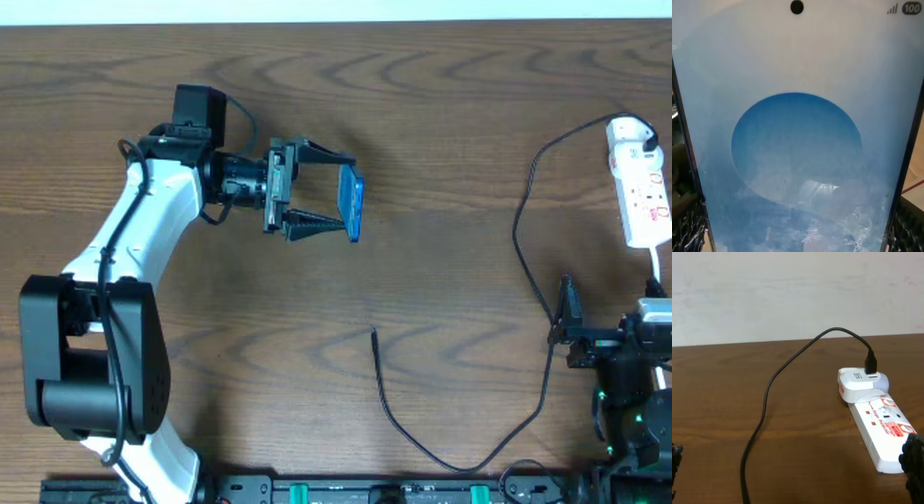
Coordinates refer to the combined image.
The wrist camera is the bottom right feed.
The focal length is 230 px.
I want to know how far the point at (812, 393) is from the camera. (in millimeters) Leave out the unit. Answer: 406
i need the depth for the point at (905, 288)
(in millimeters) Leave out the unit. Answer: 570
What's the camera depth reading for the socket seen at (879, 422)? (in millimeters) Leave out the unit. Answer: 301
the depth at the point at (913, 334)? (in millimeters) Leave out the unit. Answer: 625
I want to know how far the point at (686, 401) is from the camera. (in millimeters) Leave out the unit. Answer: 393
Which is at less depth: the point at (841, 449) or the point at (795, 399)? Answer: point at (841, 449)
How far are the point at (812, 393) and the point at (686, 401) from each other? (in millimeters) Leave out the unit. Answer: 225
